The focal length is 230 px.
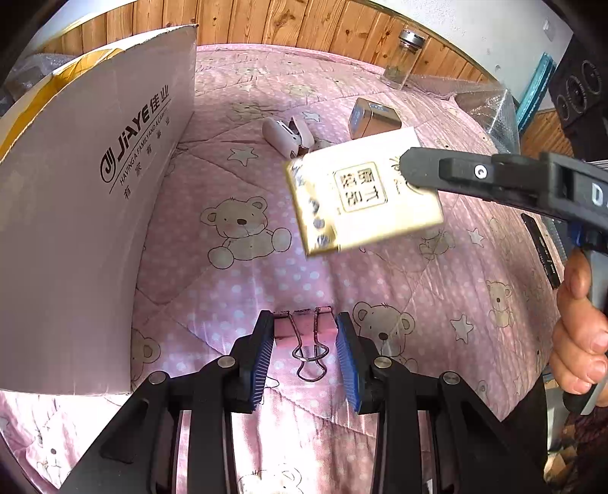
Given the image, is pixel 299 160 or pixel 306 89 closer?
pixel 299 160

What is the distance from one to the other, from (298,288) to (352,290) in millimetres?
38

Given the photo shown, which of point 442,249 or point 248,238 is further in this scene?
point 442,249

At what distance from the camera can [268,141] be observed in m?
0.216

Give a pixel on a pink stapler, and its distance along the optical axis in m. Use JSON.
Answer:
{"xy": [289, 135], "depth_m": 0.203}

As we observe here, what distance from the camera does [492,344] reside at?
0.539 feet

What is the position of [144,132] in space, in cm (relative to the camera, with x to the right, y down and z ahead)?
(-10.4, -8.2, 11.0)

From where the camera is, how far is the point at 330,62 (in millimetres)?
462

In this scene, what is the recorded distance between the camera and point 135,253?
12.5 cm

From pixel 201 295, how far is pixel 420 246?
0.185 meters

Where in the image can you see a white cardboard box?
(95, 213)

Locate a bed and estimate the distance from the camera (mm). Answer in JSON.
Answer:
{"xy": [266, 274], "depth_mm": 151}

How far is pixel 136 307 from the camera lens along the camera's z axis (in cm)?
12.1

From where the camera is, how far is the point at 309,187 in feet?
0.340

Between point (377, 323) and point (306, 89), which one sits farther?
point (306, 89)

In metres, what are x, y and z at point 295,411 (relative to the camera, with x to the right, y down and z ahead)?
(-0.005, 0.089, 0.114)

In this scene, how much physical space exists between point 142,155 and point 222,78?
29.6 cm

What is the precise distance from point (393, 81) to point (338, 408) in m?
0.700

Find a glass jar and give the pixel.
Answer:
(405, 61)

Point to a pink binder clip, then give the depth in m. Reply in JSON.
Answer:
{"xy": [304, 334], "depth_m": 0.115}

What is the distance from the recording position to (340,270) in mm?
165

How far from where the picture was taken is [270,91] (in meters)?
0.285
